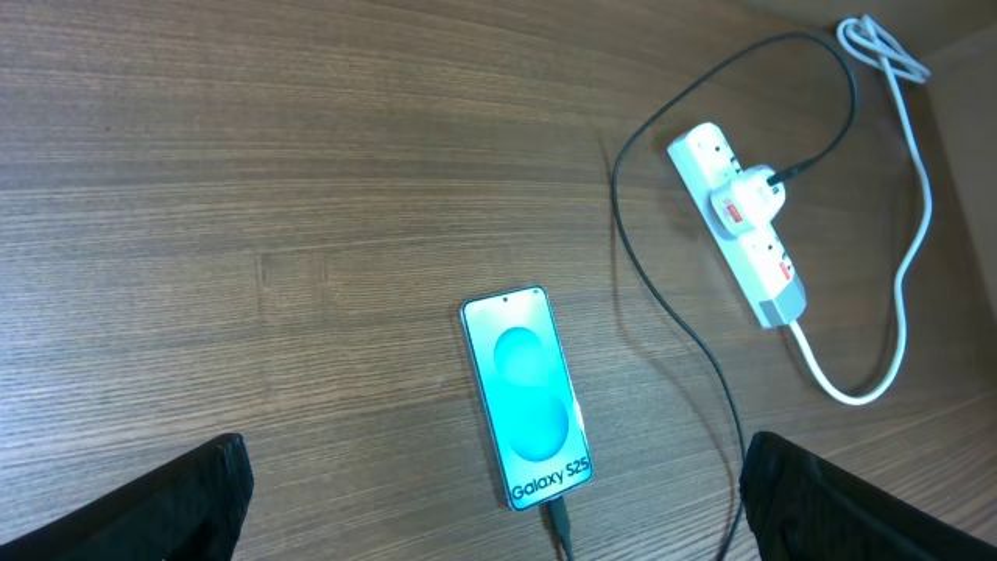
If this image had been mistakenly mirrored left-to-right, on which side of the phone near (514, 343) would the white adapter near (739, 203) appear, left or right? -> Left.
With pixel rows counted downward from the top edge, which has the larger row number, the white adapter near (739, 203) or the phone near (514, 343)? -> The phone.
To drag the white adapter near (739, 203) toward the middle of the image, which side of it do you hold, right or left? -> Left.
